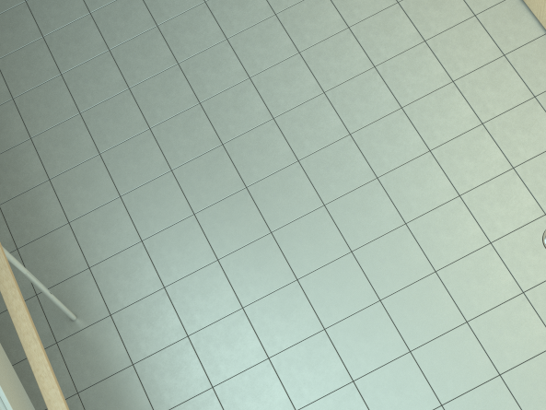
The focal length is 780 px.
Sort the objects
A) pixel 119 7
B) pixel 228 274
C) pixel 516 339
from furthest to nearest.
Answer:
pixel 119 7
pixel 228 274
pixel 516 339

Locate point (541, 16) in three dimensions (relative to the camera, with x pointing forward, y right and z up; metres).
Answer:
(4.65, 1.49, 1.01)

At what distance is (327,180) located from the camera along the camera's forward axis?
4.44 metres

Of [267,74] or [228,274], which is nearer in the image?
[228,274]

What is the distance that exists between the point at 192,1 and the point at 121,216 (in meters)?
1.48

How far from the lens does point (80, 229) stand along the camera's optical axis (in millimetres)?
4573

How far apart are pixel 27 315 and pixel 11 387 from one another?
15.0 inches

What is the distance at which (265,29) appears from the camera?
5.06m

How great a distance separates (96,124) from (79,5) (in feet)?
2.94

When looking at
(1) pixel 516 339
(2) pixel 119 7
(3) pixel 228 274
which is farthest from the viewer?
(2) pixel 119 7

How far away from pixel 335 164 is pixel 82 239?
146cm

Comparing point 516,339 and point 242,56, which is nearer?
point 516,339

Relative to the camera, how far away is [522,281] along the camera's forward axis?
392 cm

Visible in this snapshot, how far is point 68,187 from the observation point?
4.73m

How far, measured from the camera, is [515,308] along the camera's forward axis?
3.85 meters

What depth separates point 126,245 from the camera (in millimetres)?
4466

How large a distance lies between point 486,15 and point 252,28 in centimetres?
136

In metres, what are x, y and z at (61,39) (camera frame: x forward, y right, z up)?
(5.31, -1.27, 0.95)

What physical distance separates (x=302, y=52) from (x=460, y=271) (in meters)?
1.67

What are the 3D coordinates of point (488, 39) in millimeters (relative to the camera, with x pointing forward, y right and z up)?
(4724, 1218, 903)

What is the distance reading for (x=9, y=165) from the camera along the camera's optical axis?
4.89 meters

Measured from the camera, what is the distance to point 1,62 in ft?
17.4
